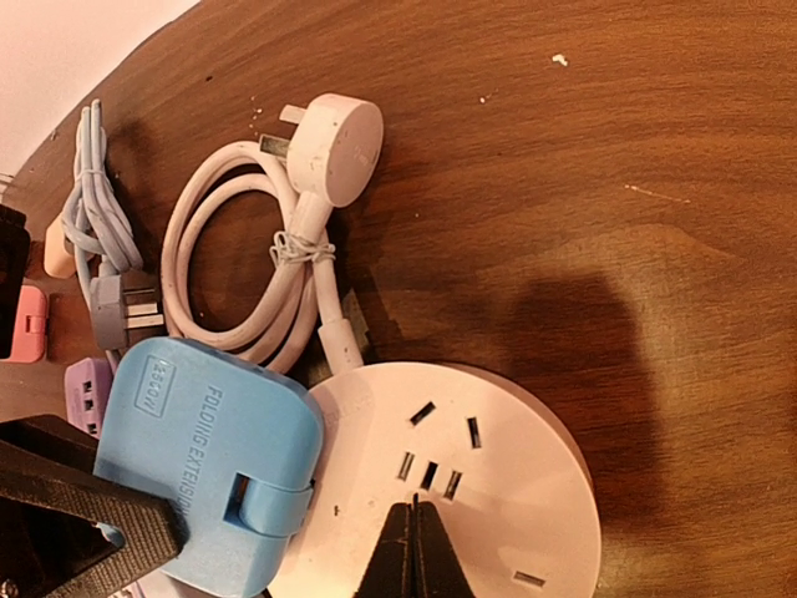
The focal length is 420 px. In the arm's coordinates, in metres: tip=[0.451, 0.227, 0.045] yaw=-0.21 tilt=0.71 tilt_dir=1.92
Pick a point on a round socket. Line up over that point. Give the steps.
Round socket: pixel (499, 492)
Going straight down, the gripper lands at: (457, 486)
Error right in the image ~ 0.021 m
Error up in the image ~ 0.010 m
Image right, in the arm's axes = (cos(yaw), sin(yaw)) = (cos(-0.21), sin(-0.21)) = (0.978, -0.208)
Image up, in the arm's axes = (-sin(yaw), cos(yaw)) = (0.208, 0.978)
Move = error right * image right + error up * image up = 0.021 * (0.978, -0.208) + 0.010 * (0.208, 0.978) = (0.023, 0.005) m
New position = tip + move = (0.451, 0.227) + (0.023, 0.005) = (0.474, 0.232) m
Length of the move = sqrt(0.023**2 + 0.005**2) = 0.024 m
Already lined up (within 0.02 m)? 0.024 >= 0.02, so no
